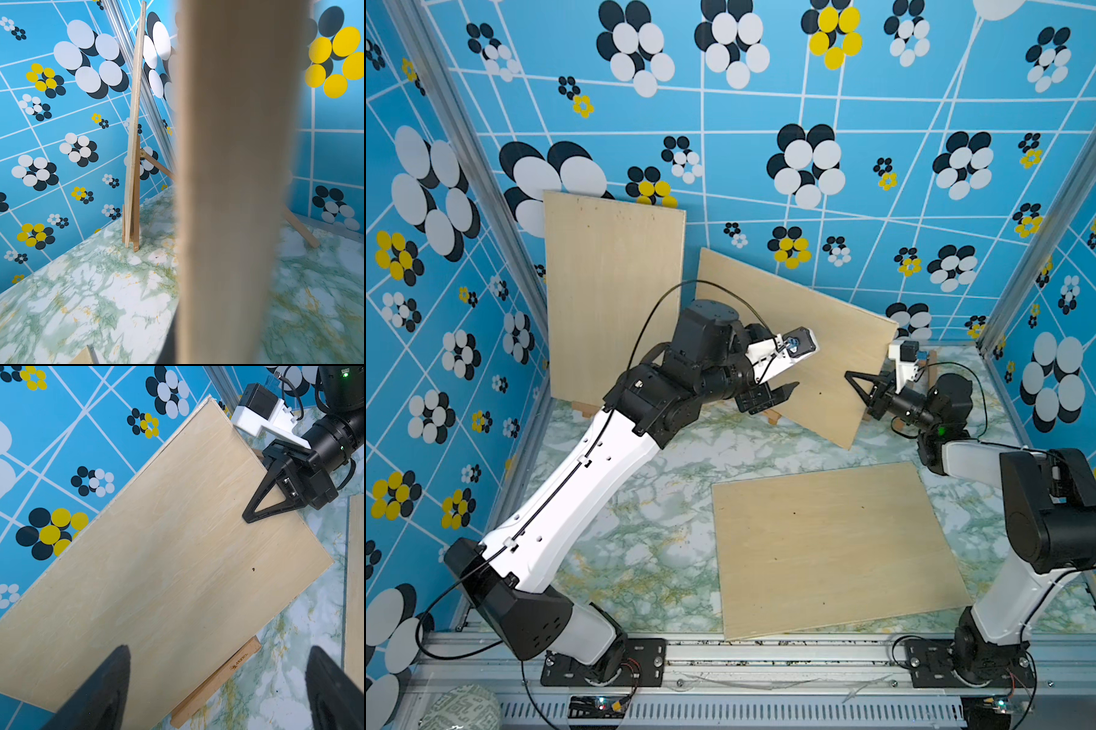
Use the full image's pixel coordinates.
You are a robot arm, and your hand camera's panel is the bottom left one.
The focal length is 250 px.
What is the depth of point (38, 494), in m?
0.432
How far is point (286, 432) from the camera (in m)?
0.282
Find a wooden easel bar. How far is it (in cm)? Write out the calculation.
Location: (215, 681)
Opposite edges: (170, 723), (259, 642)
Span in pixels = √((259 − 170)² + (723 − 642)²) = 120 px
Physical span ≈ 21.6 cm
Depth = focal length × physical span ÷ span in pixels = 250 × 21.6 ÷ 120 = 45.0 cm
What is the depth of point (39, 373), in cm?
41.5
